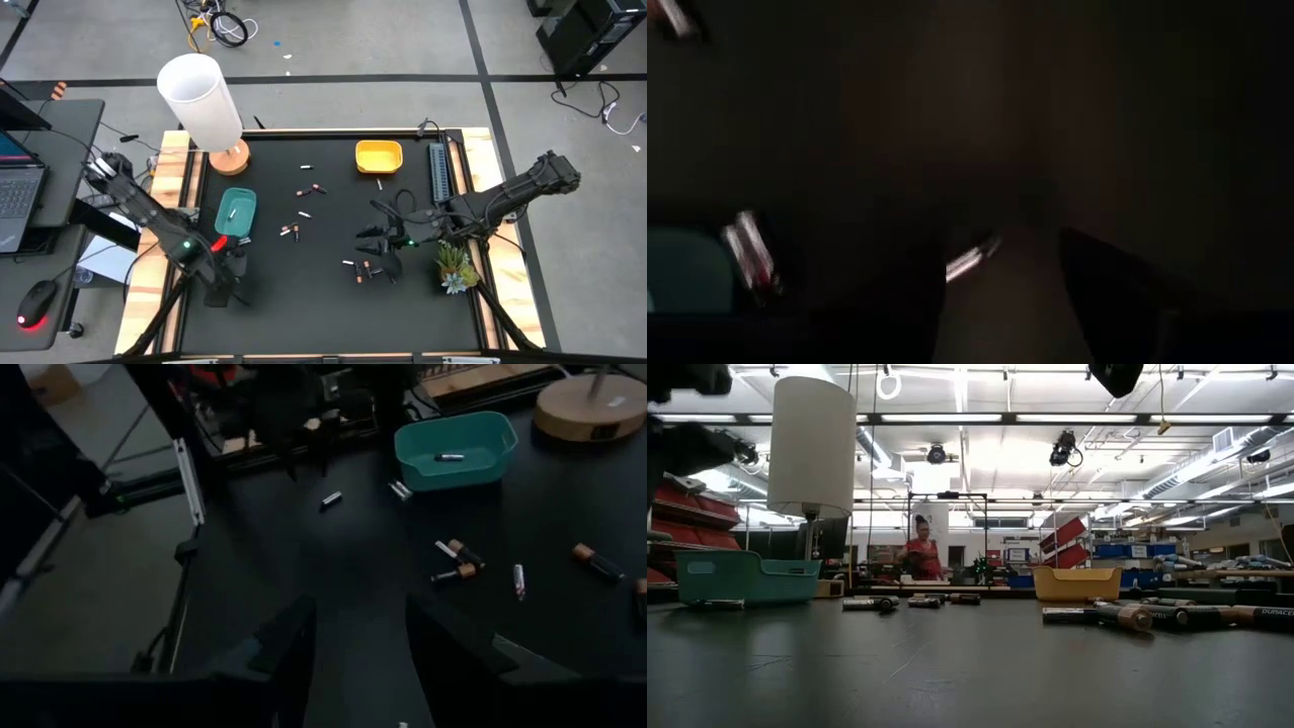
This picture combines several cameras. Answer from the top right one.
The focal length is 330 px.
Aiming the end effector at the lone battery located at (971, 260) requires, in the camera image, a move down.
The lateral offset of the lone battery located at (971, 260) from the gripper fingertips is 0.011 m to the left.
Counting only the direction the gripper points, the lone battery located at (971, 260) is ahead of the jaw tips by 0.056 m.
